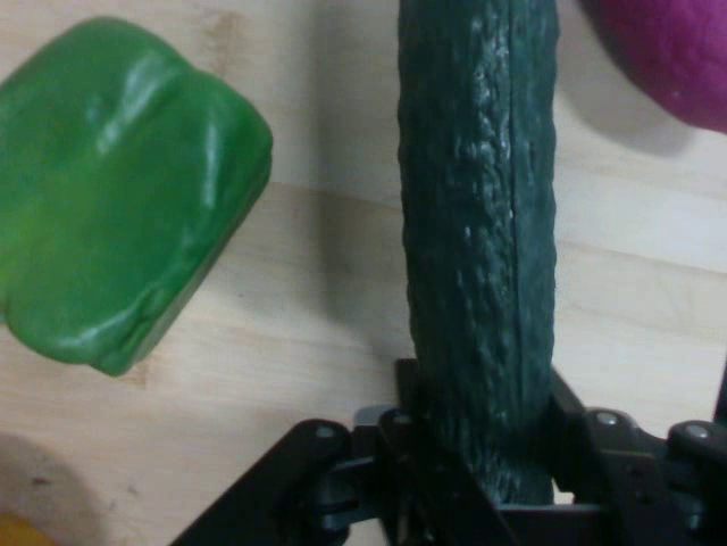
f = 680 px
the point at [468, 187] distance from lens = 0.136 meters.
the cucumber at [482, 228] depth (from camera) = 0.136 meters.
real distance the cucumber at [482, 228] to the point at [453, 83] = 0.029 meters.
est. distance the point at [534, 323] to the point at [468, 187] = 0.032 meters.
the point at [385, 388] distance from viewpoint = 0.237 meters.
